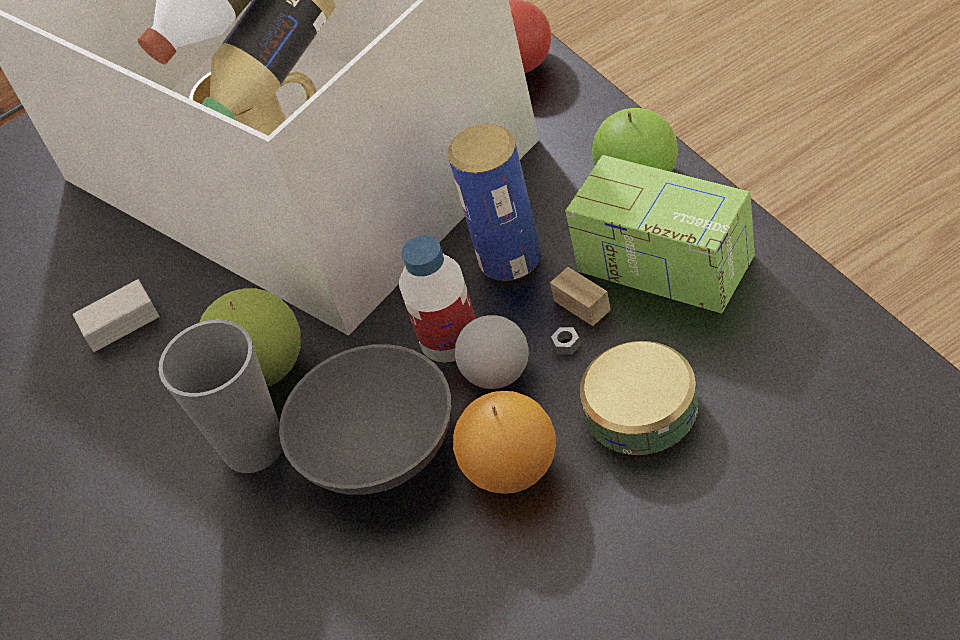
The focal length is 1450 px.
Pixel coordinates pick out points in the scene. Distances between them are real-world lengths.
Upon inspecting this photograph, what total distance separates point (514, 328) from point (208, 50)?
544 mm

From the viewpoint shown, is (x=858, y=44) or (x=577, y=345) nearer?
(x=577, y=345)

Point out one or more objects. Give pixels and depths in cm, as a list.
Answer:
- block (115, 315): 122.3 cm
- cup (230, 406): 104.4 cm

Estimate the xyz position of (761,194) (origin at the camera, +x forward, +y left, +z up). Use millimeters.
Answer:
(2415, -470, 210)

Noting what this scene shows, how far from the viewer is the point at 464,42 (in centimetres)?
115.5

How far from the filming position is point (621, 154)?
1185mm

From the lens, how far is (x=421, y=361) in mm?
1104

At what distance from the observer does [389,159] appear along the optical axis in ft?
3.74

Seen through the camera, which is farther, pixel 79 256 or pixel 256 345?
pixel 79 256

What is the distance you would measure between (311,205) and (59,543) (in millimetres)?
325

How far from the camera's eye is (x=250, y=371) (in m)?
1.04

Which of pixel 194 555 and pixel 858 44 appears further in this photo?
pixel 858 44

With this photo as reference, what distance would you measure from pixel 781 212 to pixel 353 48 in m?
1.17

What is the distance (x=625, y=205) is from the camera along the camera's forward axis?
1120 millimetres

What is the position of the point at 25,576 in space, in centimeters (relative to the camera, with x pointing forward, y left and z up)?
(109.6, 34.5, -19.4)

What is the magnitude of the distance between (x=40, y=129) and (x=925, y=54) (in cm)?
173.3

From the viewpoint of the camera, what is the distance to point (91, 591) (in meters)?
1.08

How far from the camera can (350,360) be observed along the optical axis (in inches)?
44.21
